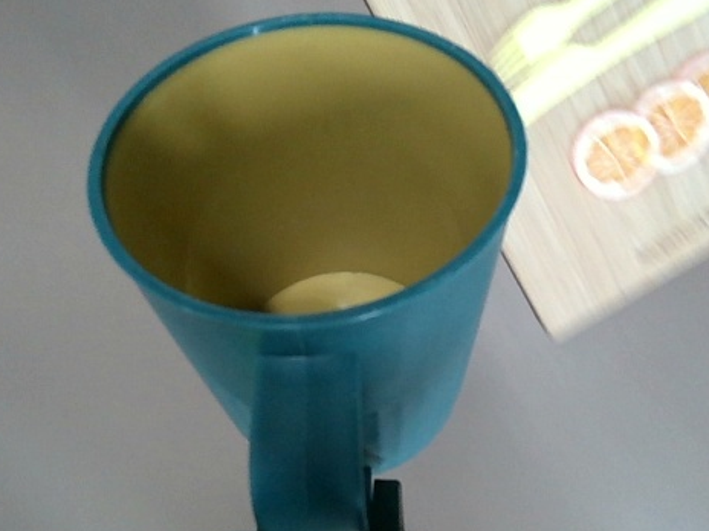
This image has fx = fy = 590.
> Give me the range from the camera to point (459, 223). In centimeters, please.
15.5 centimeters
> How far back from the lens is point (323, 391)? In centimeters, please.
10.3 centimeters
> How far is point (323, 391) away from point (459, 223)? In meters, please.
0.070 meters
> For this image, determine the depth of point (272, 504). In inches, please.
4.0 inches
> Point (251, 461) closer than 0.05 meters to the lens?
no
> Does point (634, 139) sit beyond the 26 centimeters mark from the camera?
yes
